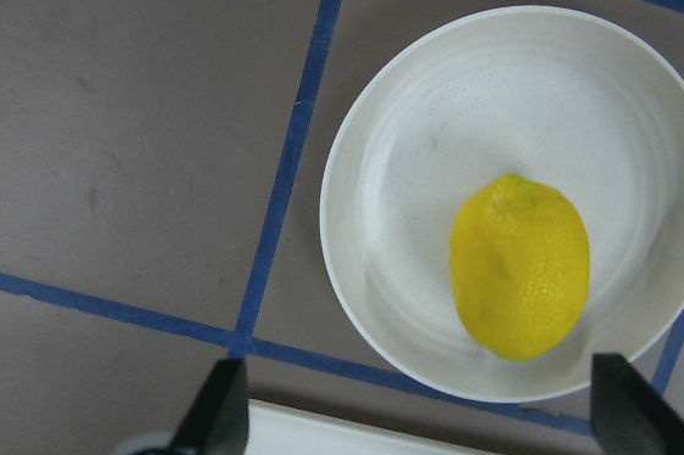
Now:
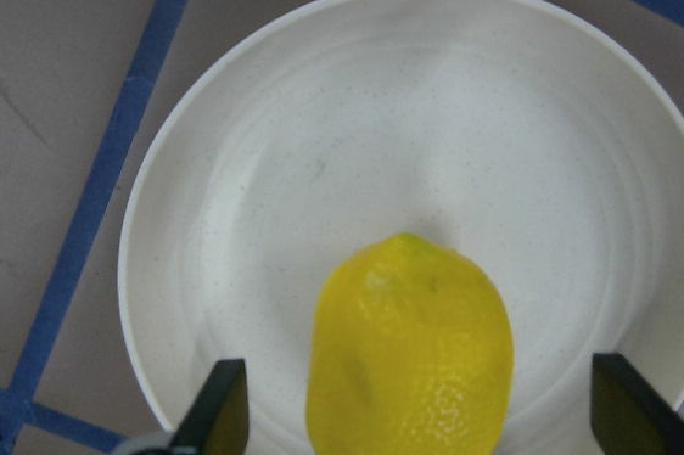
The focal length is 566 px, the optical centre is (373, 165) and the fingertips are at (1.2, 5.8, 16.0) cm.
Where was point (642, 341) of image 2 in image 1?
[672, 232]
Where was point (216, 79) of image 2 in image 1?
[369, 94]
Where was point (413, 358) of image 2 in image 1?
[529, 246]
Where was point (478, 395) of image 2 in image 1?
[573, 266]
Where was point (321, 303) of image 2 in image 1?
[456, 229]
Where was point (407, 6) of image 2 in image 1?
[484, 28]
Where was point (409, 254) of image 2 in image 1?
[514, 186]
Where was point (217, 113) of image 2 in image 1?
[366, 116]
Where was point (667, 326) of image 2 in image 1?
out of view
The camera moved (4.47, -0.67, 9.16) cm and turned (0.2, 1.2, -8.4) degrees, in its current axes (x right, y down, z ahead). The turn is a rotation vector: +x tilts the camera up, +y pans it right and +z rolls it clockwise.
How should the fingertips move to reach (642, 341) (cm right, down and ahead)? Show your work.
In image 1: (672, 232)
Lens distortion: small
Corrected for the turn = (672, 232) rotated by (-0.2, -1.2, 8.4) degrees = (644, 275)
Parallax in y = 275 - 341 = -66 px
Pixels from centre = 275 - 165 = 110 px
Depth = (focal length · move down - pixels from centre · move ahead) / parallax = (566 · (-0.67) - 110 · 9.16) / (-66) = (-379.22 - 1007.6) / (-66) = -1386.82 / (-66) = 21.0 cm
Right of the camera = (x - centre x) · depth / focal length = (642 - 373) · 21.0 / 566 = 10.0 cm
Down from the camera = (y - centre y) · depth / focal length = (341 - 165) · 21.0 / 566 = 6.5 cm
Offset = (right, down, depth) - fingertips = (10.0, 6.5, 21.0) - (1.2, 5.8, 16.0) = (8.8, 0.7, 5.0) cm
Between the fingers? no
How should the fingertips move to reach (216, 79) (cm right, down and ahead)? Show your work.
In image 1: (369, 94)
Lens distortion: small
Corrected for the turn = (369, 94) rotated by (-0.2, -1.2, 8.4) degrees = (367, 95)
Parallax in x = 367 - 216 = 151 px
Pixels from centre = 367 - 373 = -6 px
Depth = (focal length · move right - pixels from centre · move ahead) / parallax = (566 · 4.47 - (-6) · 9.16) / 151 = (2530.02 - (-54.96)) / 151 = 2584.98 / 151 = 17.1 cm
Right of the camera = (x - centre x) · depth / focal length = (216 - 373) · 17.1 / 566 = -4.7 cm
Down from the camera = (y - centre y) · depth / focal length = (79 - 165) · 17.1 / 566 = -2.6 cm
Offset = (right, down, depth) - fingertips = (-4.7, -2.6, 17.1) - (1.2, 5.8, 16.0) = (-5.9, -8.4, 1.1) cm
Between the fingers? no
